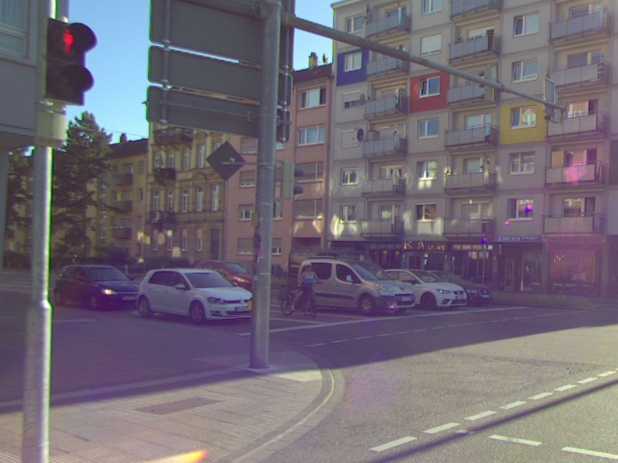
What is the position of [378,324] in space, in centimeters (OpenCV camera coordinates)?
(181, 232, 1688)

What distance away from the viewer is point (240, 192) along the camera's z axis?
6022 cm

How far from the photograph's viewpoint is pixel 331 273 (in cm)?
2167

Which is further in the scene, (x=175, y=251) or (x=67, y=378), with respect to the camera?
(x=175, y=251)

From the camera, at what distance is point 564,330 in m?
14.7

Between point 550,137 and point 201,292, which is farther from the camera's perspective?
point 550,137

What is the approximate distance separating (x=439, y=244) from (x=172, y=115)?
115 feet

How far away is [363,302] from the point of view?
20.6 m

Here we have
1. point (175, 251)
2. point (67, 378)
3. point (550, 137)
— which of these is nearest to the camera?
point (67, 378)

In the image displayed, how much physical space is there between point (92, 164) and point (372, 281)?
193ft

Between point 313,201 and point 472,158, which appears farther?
point 313,201

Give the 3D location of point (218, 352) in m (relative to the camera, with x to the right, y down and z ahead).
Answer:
(-1.49, 1.99, 11.54)

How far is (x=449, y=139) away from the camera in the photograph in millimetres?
42806

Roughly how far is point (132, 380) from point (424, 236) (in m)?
37.3

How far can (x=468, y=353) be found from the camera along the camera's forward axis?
37.0 ft

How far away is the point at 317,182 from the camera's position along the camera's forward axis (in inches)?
2070

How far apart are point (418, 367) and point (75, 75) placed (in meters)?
6.67

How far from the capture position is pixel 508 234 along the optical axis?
39.6m

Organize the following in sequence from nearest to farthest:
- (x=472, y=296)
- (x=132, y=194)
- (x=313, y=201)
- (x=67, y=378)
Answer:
(x=67, y=378) → (x=472, y=296) → (x=313, y=201) → (x=132, y=194)

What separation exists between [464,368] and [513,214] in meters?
32.4

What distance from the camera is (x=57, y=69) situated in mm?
4932

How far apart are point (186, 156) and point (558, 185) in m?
39.9

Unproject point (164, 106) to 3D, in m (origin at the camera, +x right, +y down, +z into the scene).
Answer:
(-2.01, -1.72, 10.10)
